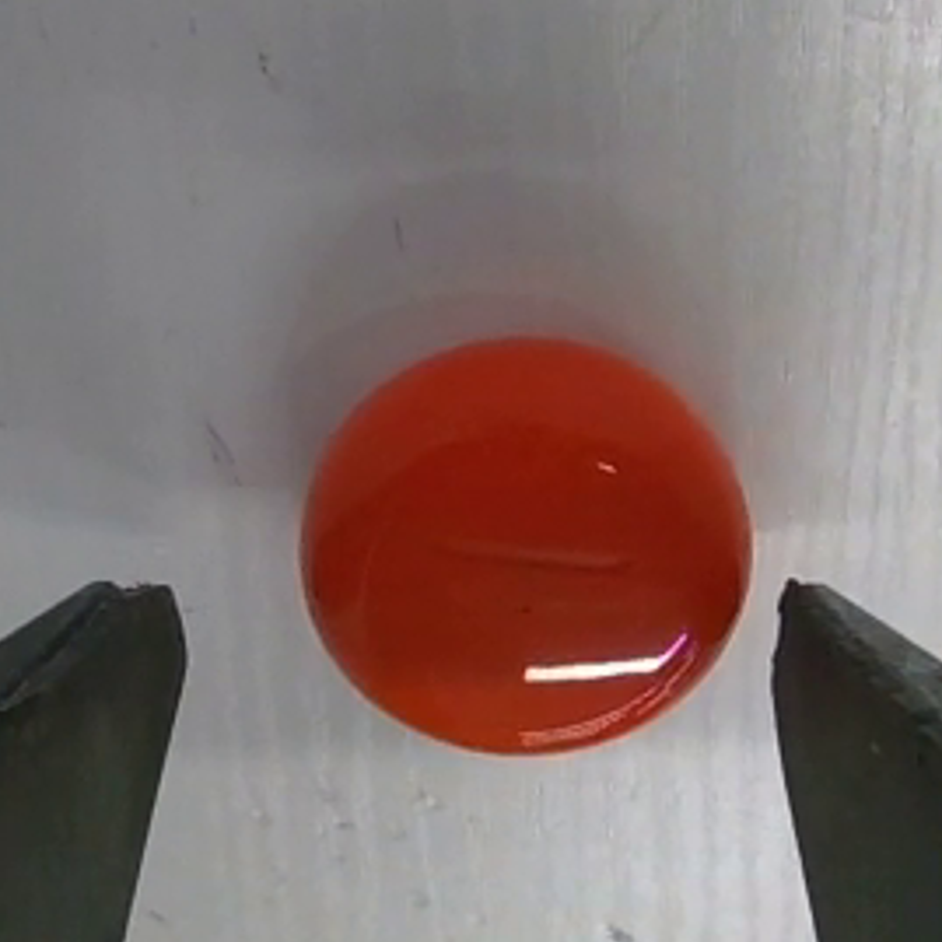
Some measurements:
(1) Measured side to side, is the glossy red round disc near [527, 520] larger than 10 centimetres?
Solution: no
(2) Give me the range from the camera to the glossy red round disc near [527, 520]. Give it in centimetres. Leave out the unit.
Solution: 14.1
